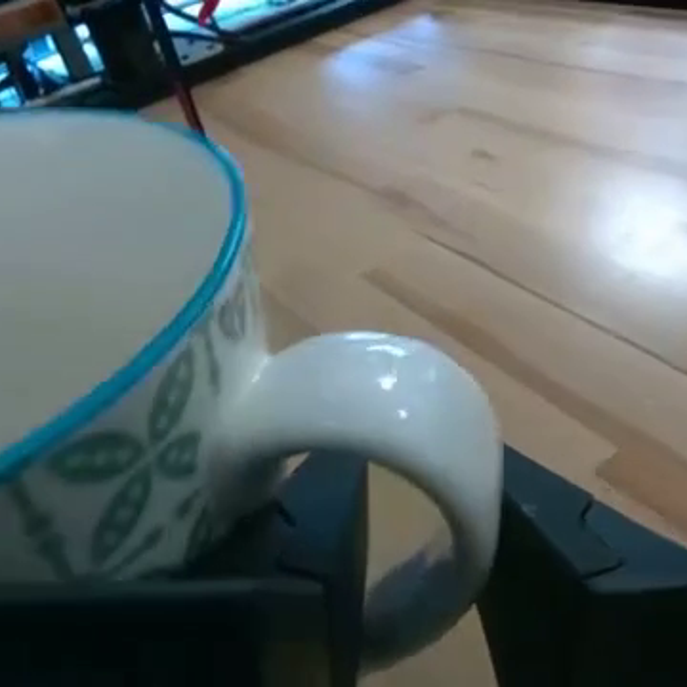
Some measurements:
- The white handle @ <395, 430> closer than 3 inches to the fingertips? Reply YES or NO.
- YES.
